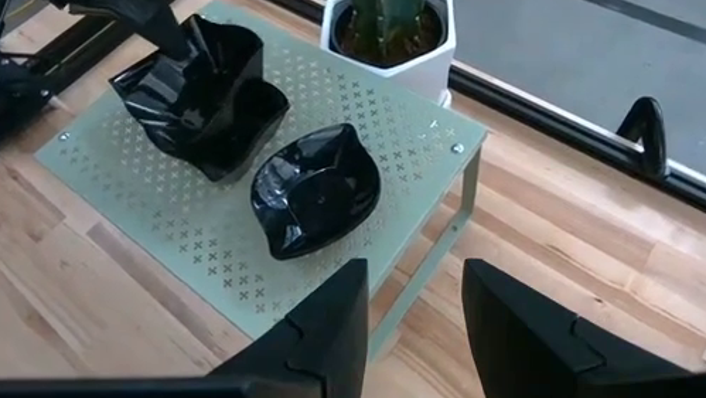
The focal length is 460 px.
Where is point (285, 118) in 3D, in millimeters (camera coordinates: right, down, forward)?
(-57, -69, 394)

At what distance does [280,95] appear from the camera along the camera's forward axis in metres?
0.351

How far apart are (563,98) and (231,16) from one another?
1.404m

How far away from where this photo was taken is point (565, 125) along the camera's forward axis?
0.506 m

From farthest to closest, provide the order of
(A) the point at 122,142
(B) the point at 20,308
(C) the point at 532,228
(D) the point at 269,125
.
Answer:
(B) the point at 20,308
(C) the point at 532,228
(A) the point at 122,142
(D) the point at 269,125

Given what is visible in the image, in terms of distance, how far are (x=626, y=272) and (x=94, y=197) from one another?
0.485m

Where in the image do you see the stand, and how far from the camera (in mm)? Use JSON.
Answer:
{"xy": [130, 176], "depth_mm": 386}

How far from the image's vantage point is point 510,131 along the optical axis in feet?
1.728

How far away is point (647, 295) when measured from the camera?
42.0cm

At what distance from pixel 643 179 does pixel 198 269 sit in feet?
1.469

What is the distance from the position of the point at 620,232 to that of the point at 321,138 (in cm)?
32.7

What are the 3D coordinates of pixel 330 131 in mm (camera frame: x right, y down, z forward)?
(-16, -50, 339)

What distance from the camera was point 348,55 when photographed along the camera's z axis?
43.9cm

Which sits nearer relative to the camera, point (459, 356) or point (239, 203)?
point (239, 203)

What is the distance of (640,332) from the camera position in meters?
0.407

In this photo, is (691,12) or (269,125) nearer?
(269,125)

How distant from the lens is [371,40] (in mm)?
435

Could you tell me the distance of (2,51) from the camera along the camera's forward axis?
69.8 centimetres
